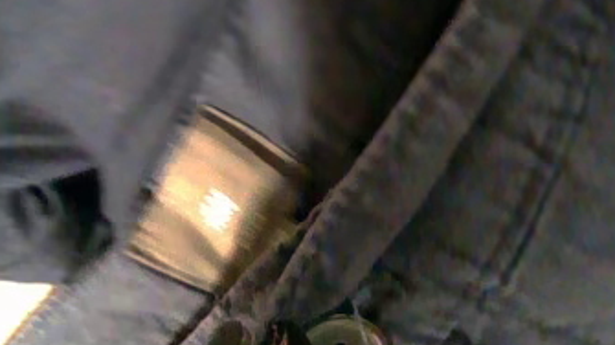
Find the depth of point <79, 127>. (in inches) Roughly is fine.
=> 6
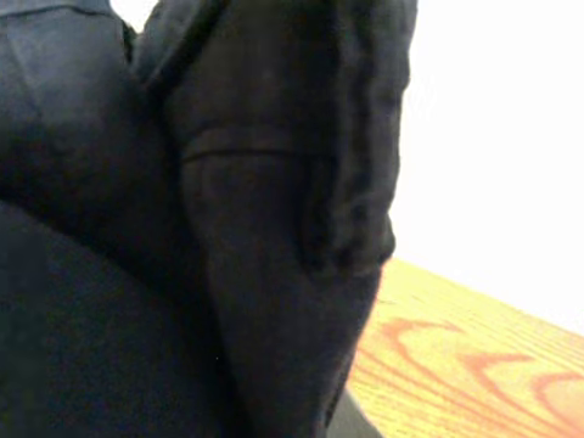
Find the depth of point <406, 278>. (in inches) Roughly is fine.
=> 19
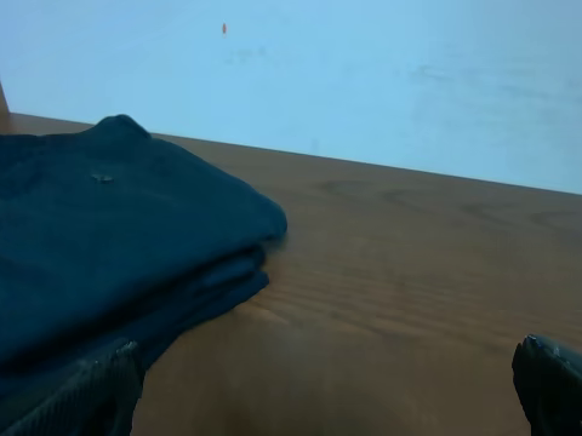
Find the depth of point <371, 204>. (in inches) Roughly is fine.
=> 20
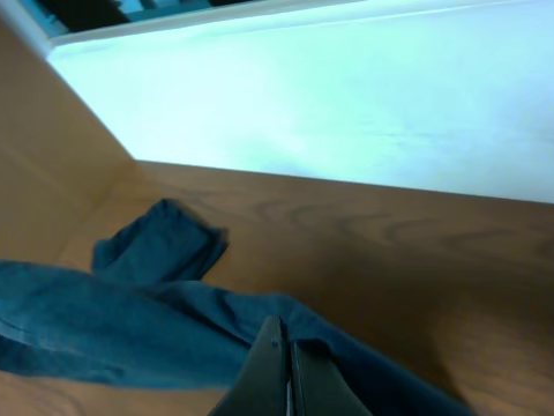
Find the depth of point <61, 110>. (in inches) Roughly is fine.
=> 37
